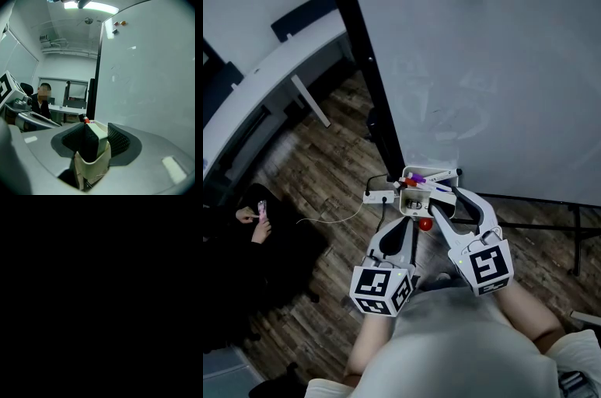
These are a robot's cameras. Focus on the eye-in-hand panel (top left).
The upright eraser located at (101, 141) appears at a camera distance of 8cm.
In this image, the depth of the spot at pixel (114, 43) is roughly 17cm.
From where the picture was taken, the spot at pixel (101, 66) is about 22cm away.
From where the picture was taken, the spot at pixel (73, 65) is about 198cm away.
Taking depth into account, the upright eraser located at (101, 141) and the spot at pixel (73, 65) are 250cm apart.
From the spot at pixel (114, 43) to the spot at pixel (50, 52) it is 291cm.
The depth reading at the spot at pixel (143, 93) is 10cm.
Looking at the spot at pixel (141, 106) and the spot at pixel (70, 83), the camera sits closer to the spot at pixel (141, 106).
